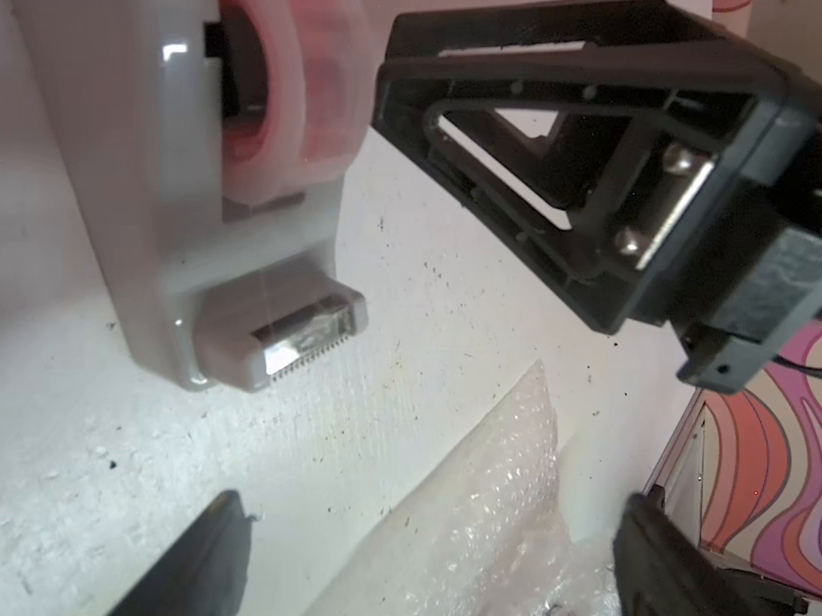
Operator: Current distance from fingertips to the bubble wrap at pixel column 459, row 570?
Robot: Approximately 19.8 centimeters.
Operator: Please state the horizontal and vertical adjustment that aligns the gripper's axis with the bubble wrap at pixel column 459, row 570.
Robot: 1.8 centimeters to the right, 17.2 centimeters down.
